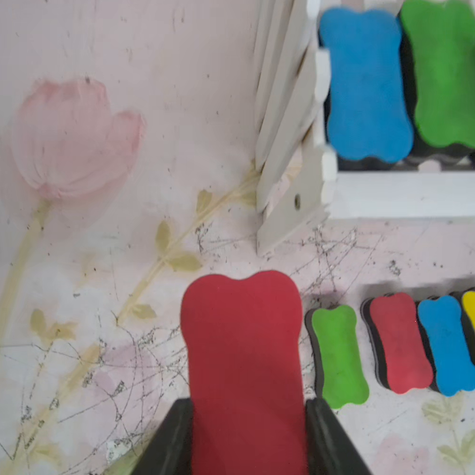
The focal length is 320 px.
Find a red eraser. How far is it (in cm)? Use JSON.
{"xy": [241, 319], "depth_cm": 9.2}
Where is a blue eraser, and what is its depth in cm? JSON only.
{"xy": [437, 311], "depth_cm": 26.4}
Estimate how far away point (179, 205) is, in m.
0.28
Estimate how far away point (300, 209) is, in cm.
13.7
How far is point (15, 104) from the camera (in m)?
0.28
